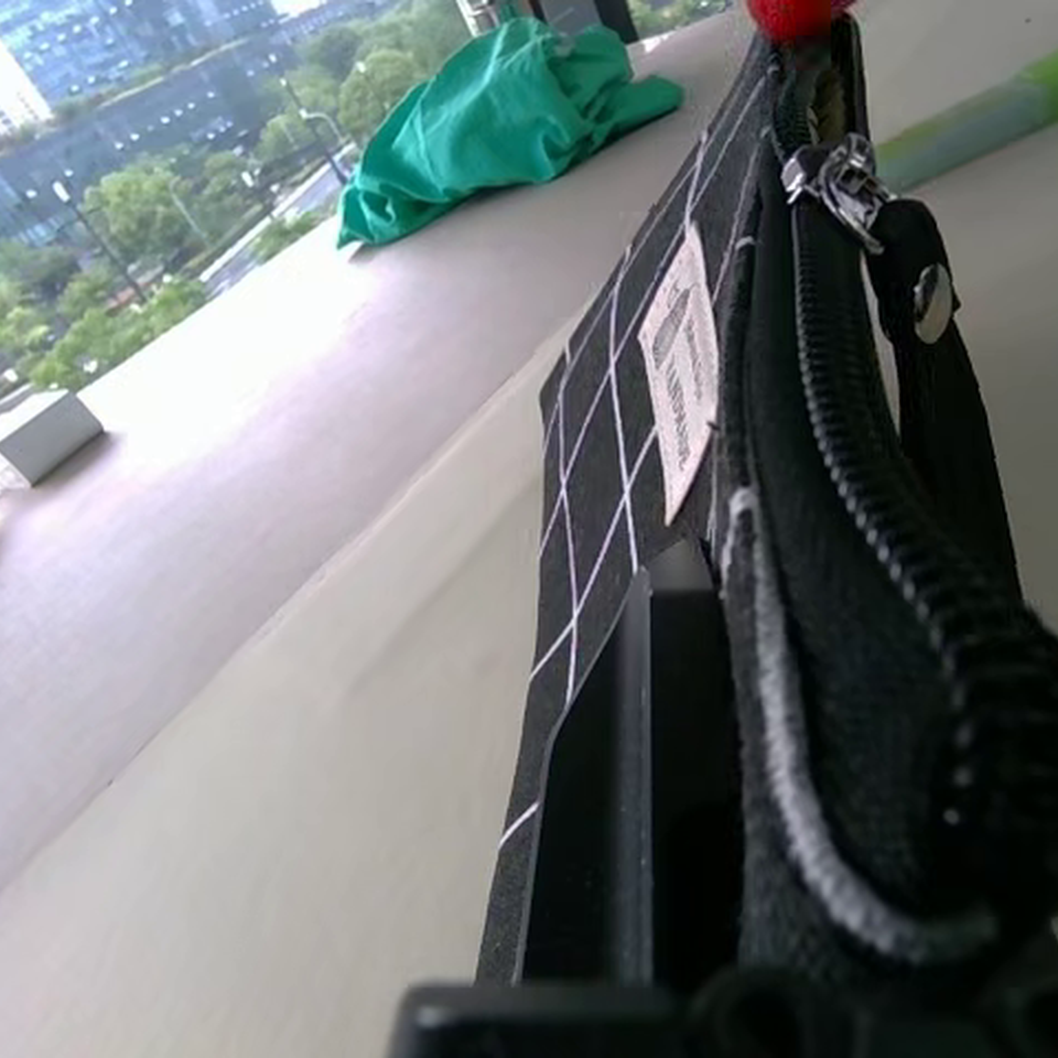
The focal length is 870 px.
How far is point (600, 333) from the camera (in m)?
0.211
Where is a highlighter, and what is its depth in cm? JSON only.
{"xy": [1010, 113], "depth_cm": 27.8}
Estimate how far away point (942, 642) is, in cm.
6.4
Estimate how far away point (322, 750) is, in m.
0.183
